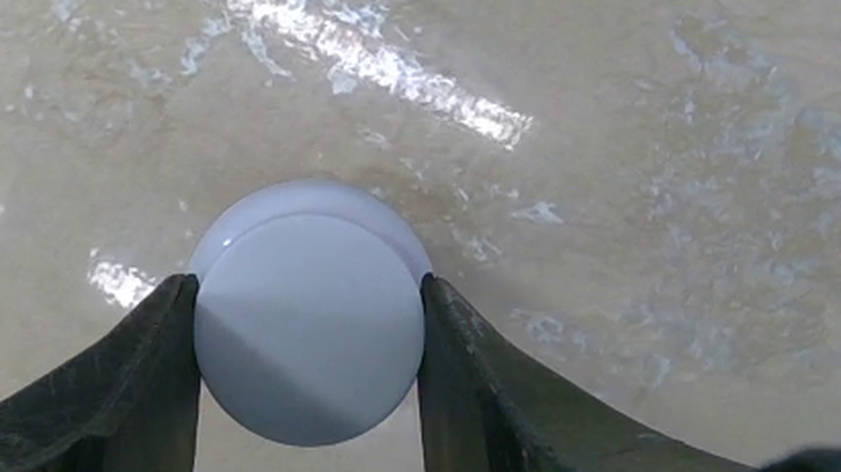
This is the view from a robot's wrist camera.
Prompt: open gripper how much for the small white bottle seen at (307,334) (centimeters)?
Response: Around 3.8 cm.

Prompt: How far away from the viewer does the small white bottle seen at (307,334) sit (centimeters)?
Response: Around 13.3 cm.

